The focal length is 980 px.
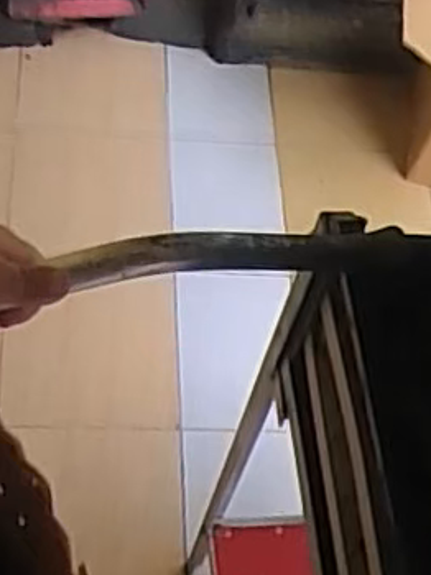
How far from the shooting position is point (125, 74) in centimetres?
195.8

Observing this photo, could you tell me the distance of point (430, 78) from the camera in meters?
1.937

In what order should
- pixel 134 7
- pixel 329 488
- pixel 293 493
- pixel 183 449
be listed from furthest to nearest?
1. pixel 134 7
2. pixel 183 449
3. pixel 293 493
4. pixel 329 488

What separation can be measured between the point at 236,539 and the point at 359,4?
107.3 cm

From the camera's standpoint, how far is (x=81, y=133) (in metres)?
1.978

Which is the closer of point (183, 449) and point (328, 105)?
point (183, 449)

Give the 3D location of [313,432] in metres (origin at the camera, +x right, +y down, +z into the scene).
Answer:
(0.079, 0.118, 0.812)

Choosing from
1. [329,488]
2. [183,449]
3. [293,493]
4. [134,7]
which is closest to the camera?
[329,488]

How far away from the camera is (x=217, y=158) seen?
195.9 centimetres

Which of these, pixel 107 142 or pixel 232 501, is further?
pixel 107 142

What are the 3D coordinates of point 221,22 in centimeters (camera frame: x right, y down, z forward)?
(1.1, -52.9, 193.2)

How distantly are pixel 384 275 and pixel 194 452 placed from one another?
94.2cm

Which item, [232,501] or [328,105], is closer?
[232,501]

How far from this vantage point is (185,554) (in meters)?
1.520

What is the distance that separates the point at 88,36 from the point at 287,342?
128.7 centimetres

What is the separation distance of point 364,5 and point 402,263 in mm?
1293

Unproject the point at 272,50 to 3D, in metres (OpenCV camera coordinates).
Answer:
(0.112, -0.474, 1.941)

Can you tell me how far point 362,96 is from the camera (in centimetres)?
195.4

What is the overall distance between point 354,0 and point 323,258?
4.355 ft

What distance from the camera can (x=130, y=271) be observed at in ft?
2.009

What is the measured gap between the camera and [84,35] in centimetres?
194.4

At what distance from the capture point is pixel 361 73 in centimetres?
194.7

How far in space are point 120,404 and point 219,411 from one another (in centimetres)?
16.2
